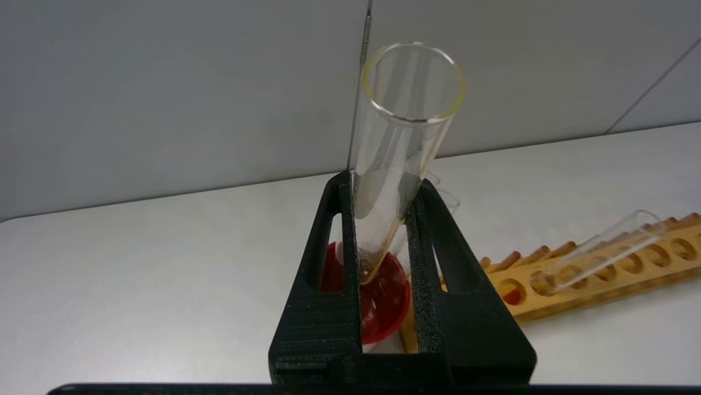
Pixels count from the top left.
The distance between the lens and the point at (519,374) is 6.6 cm.
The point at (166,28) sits 26.0 cm from the camera.
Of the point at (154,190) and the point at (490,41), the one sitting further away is the point at (154,190).
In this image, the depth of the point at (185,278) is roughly 36.3 cm.
